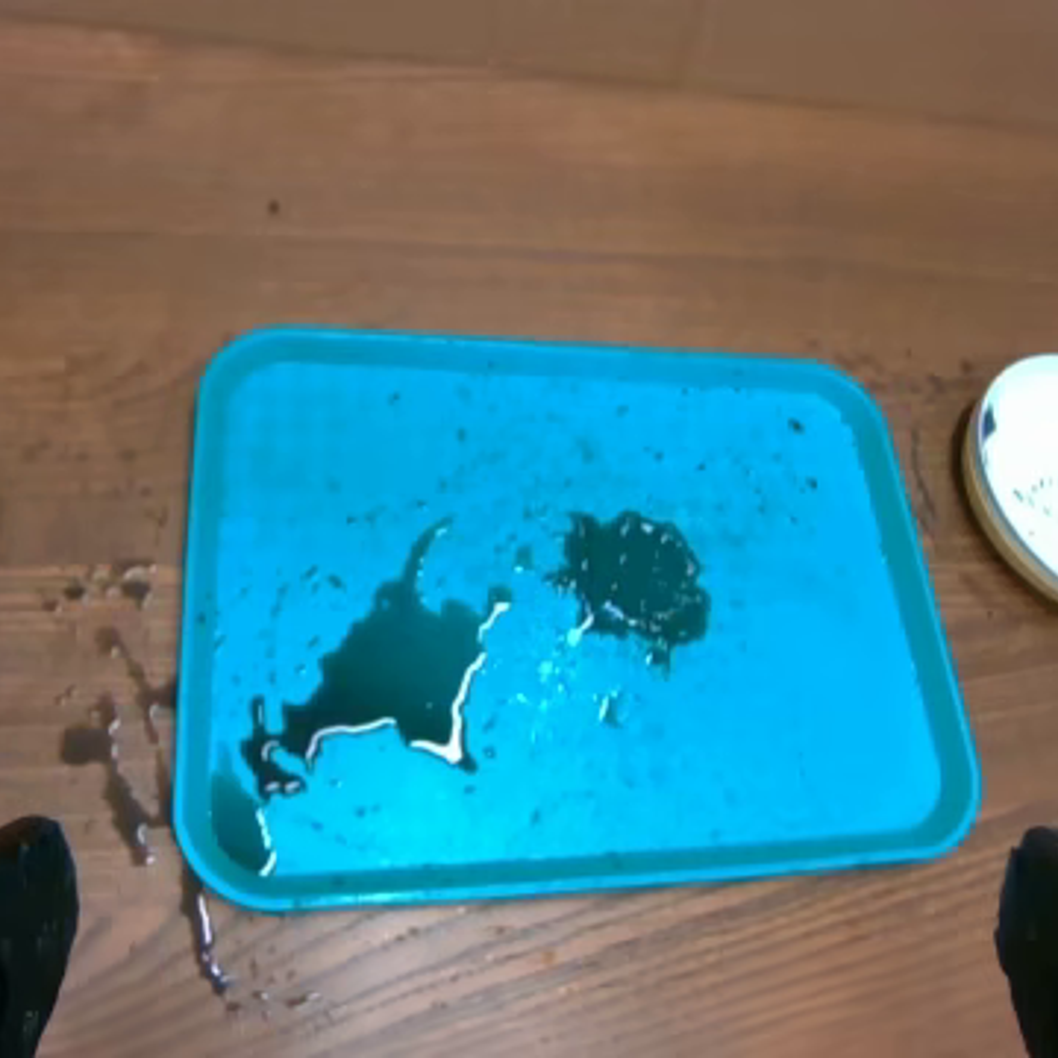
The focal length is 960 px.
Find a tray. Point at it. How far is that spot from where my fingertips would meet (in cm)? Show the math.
Where the fingertips would meet: pixel (527, 869), depth ≈ 9.5 cm
Tray: pixel (571, 665), depth ≈ 49.8 cm
Ahead = object depth − fingertip depth = 49.8 − 9.5 = 40.3 cm
Right of the fingertips ≈ 1.9 cm
Down from the fingertips ≈ 3.6 cm
Total distance = √(ahead² + right² + down²) = √(40.3² + 1.9² + 3.6²) = 40.5 cm
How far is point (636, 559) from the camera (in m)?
0.53
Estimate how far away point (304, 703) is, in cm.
45.8
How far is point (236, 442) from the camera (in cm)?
50.5
